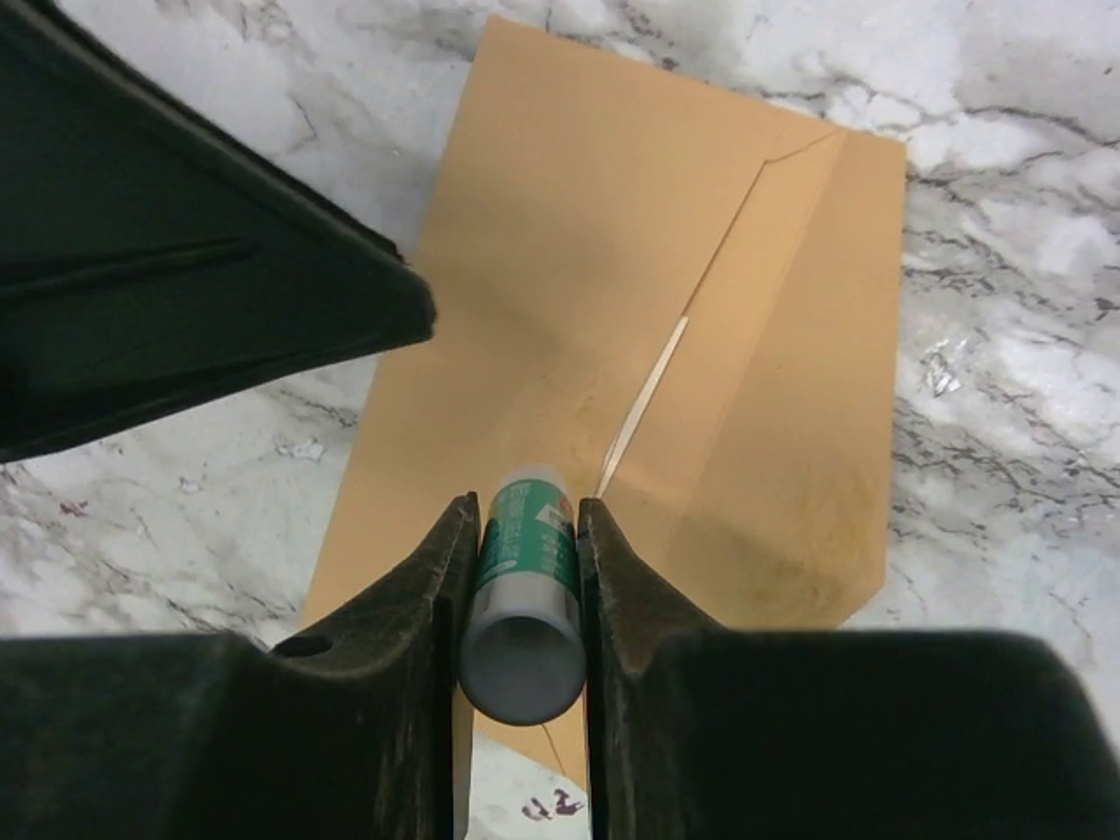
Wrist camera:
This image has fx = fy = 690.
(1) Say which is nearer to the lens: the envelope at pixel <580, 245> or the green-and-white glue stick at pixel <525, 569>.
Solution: the green-and-white glue stick
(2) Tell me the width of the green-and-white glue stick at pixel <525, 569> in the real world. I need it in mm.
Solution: 17 mm
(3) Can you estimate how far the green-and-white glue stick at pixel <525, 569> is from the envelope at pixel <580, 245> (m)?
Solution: 0.124 m
